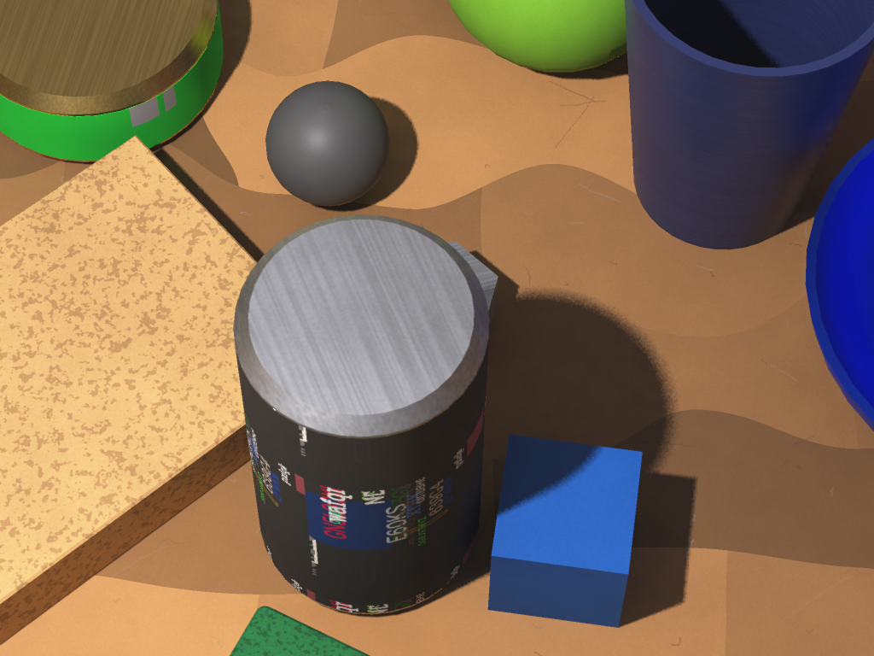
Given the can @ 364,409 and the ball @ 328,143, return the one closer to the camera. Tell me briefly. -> The can, I think.
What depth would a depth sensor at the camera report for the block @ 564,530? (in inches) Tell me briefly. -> Estimated at 26.2 inches.
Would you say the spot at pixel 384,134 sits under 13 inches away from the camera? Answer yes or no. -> no
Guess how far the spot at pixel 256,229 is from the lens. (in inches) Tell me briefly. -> Approximately 29.9 inches.
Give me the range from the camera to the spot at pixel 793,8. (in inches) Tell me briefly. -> 28.9 inches, roughly.
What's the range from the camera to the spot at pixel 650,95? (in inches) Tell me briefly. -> Around 27.4 inches.
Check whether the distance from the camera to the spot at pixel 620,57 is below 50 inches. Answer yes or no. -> yes
